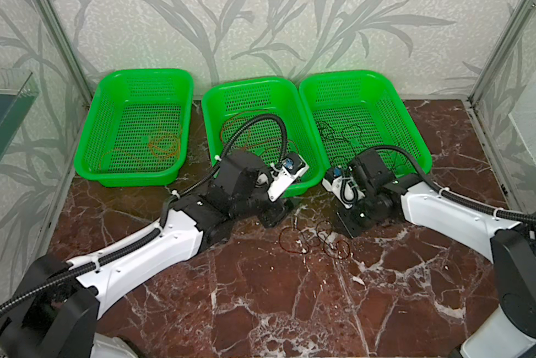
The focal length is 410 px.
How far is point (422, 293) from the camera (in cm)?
87.0
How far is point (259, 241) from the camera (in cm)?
94.8
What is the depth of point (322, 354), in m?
0.79
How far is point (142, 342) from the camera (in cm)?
80.6
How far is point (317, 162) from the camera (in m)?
0.98
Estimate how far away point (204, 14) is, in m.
1.06
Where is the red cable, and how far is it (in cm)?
(222, 131), 115.9 cm
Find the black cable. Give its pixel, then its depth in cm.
(334, 132), 114.2 cm
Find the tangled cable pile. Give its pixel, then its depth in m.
(314, 240), 0.950 m
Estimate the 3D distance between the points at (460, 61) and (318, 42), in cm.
43.2
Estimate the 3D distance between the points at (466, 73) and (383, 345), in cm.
81.8
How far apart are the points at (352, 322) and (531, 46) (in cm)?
81.9
